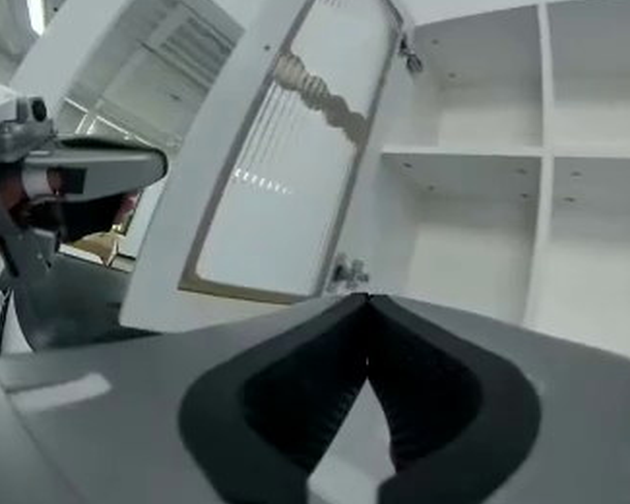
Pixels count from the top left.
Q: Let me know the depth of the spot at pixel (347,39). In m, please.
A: 0.357 meters
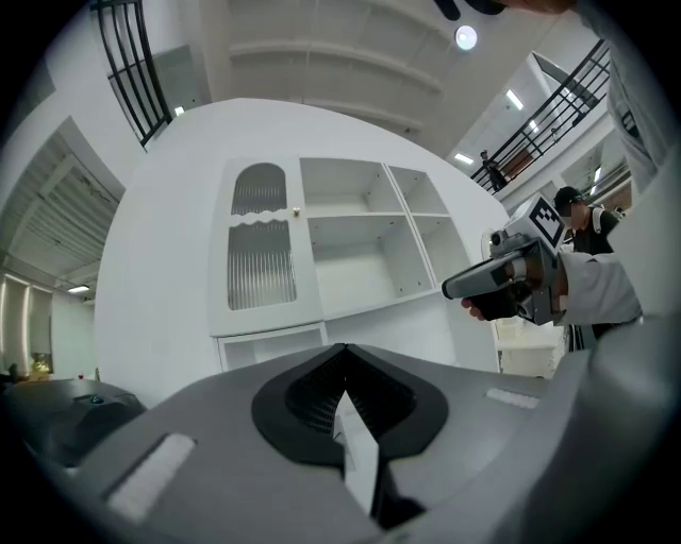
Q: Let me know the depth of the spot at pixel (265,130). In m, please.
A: 0.922 meters
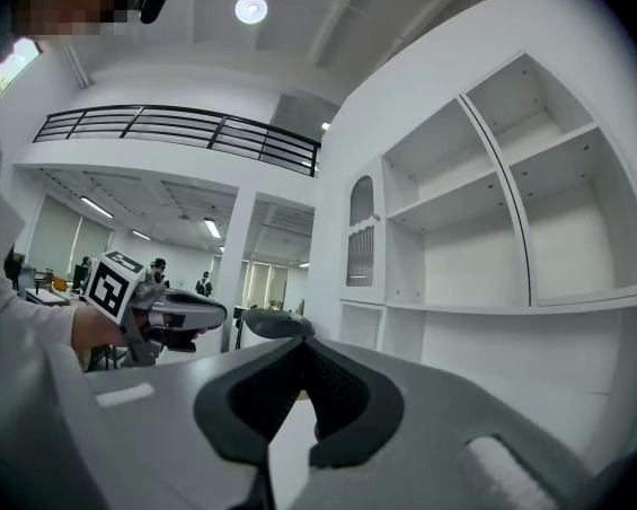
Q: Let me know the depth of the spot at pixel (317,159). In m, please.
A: 2.431 meters
